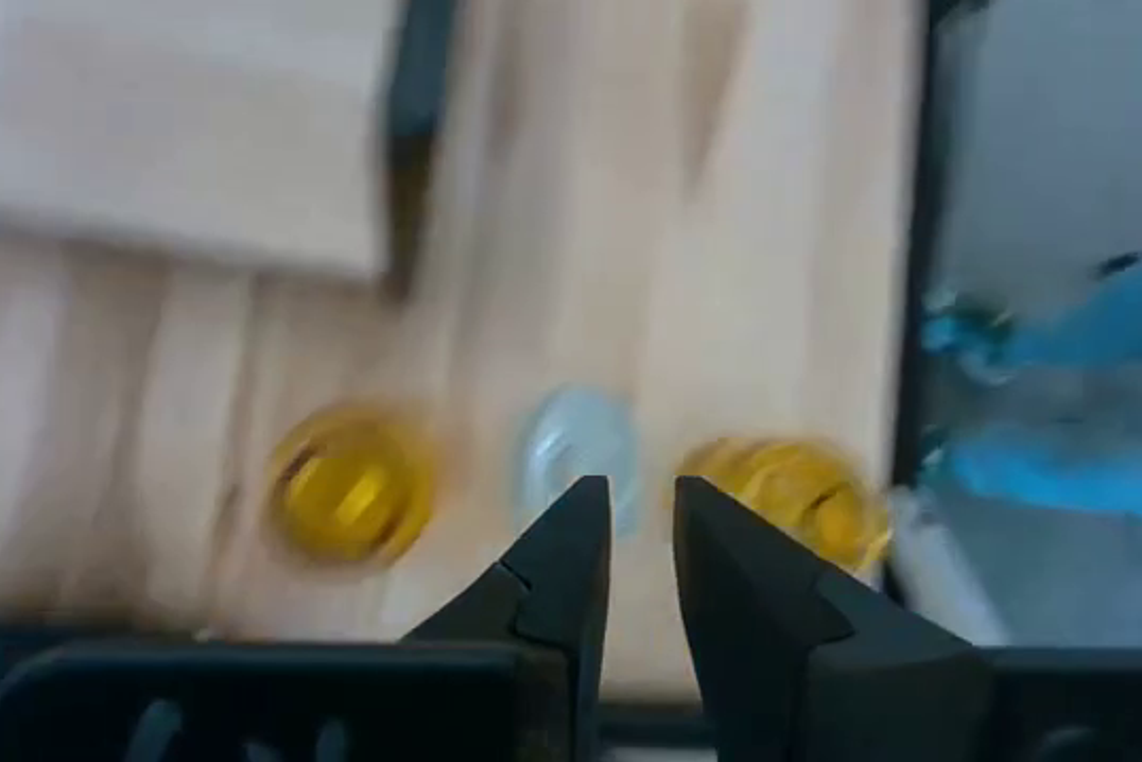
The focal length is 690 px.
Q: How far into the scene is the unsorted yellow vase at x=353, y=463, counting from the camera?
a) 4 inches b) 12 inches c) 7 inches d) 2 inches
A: b
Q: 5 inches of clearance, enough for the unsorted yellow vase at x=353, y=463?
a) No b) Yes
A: b
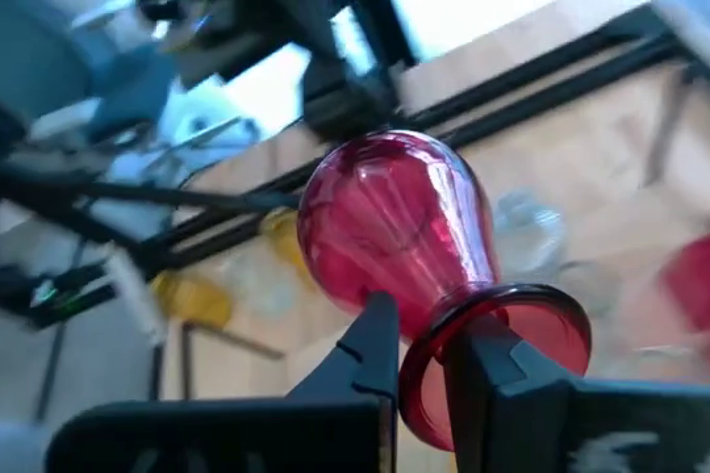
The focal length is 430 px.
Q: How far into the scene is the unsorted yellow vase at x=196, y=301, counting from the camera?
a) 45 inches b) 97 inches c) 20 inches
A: c
